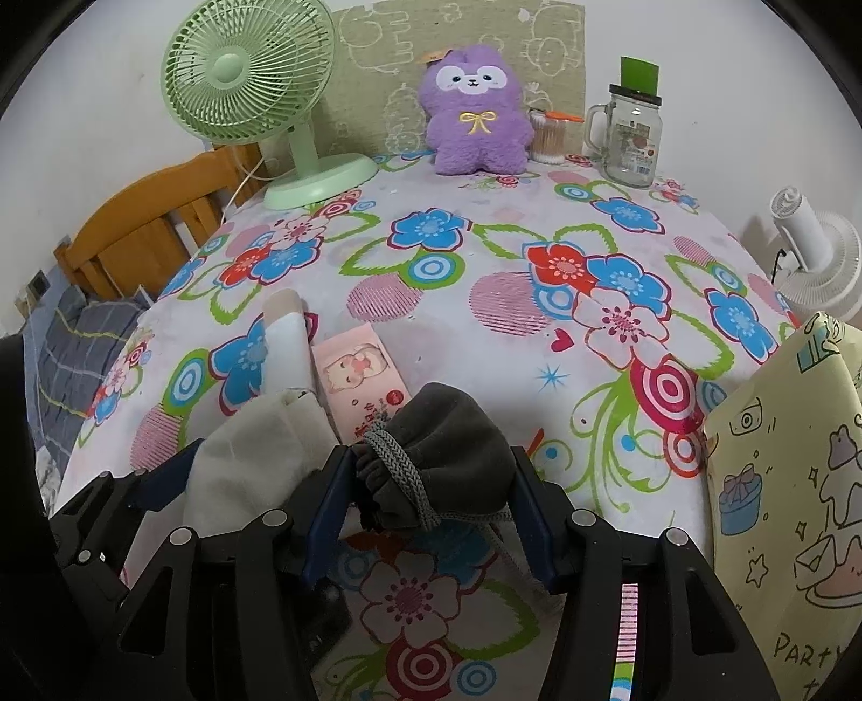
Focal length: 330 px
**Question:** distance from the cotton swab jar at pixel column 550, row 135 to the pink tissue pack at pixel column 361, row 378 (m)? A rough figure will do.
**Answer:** 0.43 m

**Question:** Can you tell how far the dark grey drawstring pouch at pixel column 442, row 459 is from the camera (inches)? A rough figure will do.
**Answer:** 4 in

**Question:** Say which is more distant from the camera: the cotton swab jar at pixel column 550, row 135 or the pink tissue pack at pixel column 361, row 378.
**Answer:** The cotton swab jar

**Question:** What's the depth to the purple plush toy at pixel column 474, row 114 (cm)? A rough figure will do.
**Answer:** 31 cm

